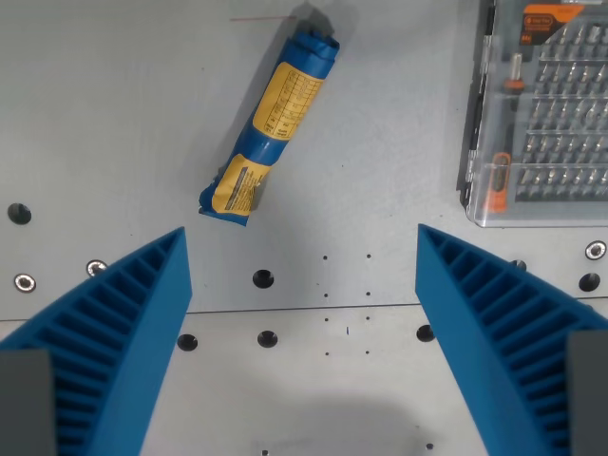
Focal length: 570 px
Under 60 centimetres from the camera, the grey table at (x=123, y=123)? (yes/no)
=> Yes.
Guess how far the blue bag at (x=275, y=122) is from the lens. (in cm) Just the number.
=> 39.1
At what distance from the camera does pixel (x=301, y=38) appear, in cm? Just the number.
=> 37.7
Which one is closer to the lens, pixel (x=410, y=394) or pixel (x=579, y=120), in this image?
=> pixel (x=579, y=120)
Need depth of pixel (x=240, y=22) from the camera. (in cm) Just the number.
=> 39.6
